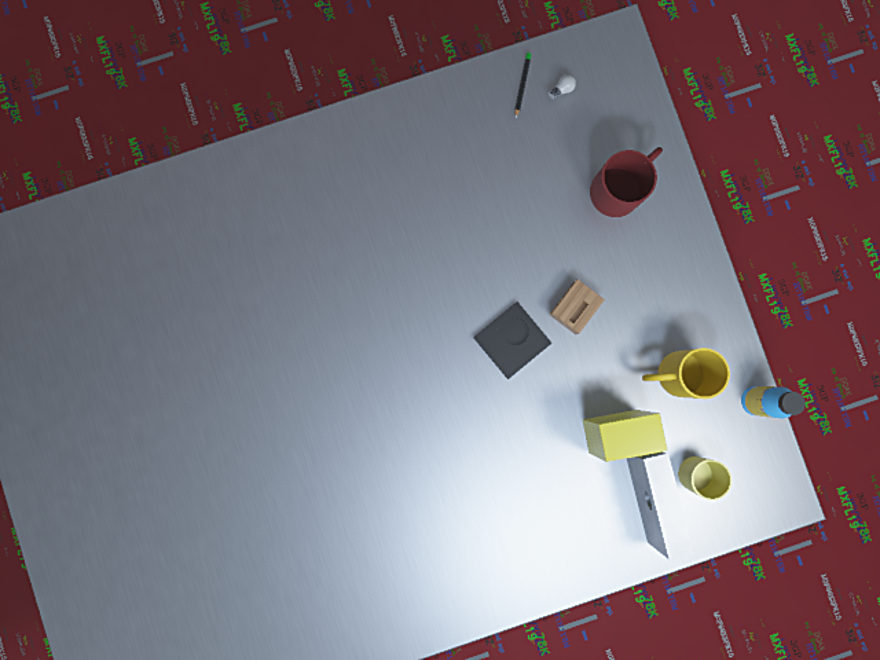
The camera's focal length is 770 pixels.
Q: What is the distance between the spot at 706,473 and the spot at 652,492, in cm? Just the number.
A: 14.8
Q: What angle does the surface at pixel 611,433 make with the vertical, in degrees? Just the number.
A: 90
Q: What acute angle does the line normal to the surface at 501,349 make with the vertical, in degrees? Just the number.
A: 1
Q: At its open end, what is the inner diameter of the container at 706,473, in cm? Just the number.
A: 5.1
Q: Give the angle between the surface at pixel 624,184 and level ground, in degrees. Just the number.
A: 0
